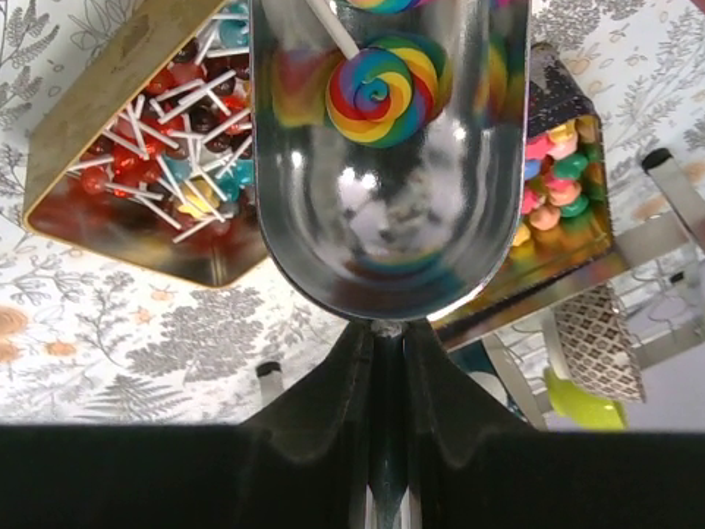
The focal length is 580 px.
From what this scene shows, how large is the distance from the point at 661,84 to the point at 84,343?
0.445 m

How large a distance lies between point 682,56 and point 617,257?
14.3 cm

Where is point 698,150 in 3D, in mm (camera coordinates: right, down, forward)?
(273, -90, 430)

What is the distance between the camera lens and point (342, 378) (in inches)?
3.81

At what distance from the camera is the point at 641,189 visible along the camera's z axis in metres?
0.458

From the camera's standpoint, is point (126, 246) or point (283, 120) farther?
point (126, 246)

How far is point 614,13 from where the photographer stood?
302 millimetres

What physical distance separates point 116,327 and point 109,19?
0.250 meters

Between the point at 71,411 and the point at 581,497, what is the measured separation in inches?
22.31

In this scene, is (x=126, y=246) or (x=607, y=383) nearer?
(x=126, y=246)

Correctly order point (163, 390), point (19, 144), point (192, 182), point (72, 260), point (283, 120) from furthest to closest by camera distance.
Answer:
1. point (163, 390)
2. point (72, 260)
3. point (192, 182)
4. point (19, 144)
5. point (283, 120)

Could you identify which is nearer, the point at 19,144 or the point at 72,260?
the point at 19,144

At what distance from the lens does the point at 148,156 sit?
0.291m

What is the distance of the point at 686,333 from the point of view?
0.602 metres

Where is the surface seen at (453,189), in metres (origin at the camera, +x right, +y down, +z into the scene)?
(0.022, -0.016, 0.122)

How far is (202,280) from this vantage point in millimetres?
332

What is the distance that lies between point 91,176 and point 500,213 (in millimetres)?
239

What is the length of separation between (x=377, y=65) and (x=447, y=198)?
1.23 inches

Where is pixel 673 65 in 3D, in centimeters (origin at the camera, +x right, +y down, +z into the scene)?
(20.4, -12.6, 34.5)

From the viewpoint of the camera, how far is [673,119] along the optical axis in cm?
39.1

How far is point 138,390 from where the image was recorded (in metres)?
0.524

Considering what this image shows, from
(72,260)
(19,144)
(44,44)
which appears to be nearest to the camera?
(44,44)

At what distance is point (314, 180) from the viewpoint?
0.406ft
